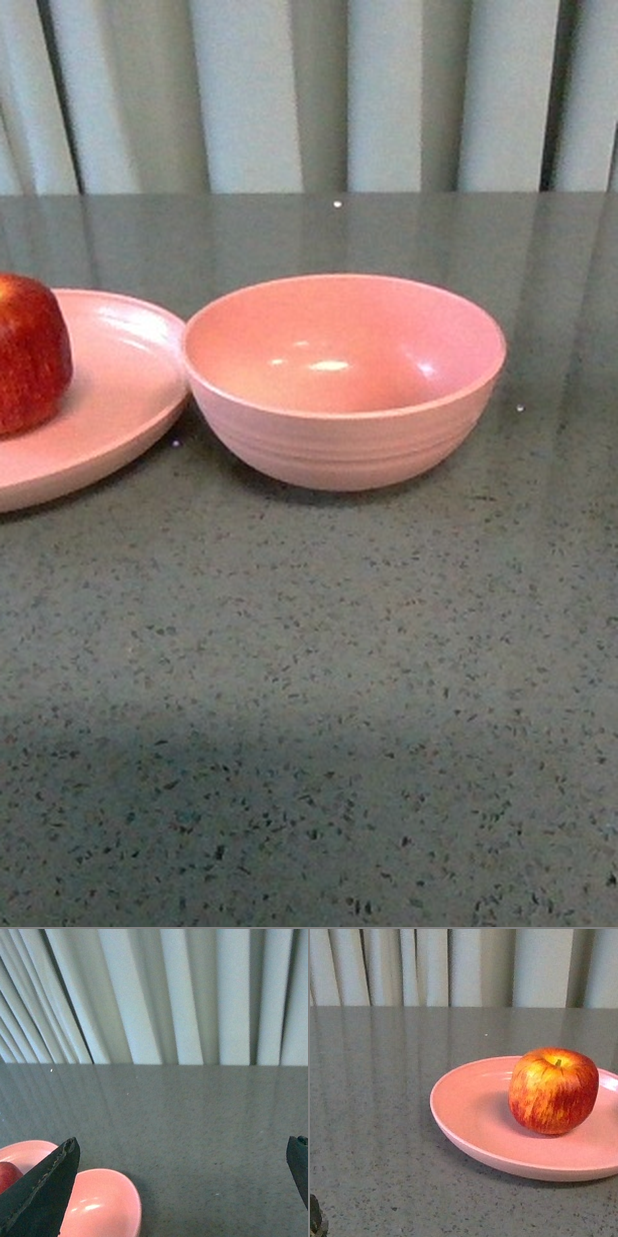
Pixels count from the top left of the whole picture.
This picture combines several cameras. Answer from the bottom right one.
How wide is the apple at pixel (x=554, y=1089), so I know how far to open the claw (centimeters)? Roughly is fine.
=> 7 centimetres
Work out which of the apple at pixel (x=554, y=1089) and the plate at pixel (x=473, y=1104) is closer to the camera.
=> The apple
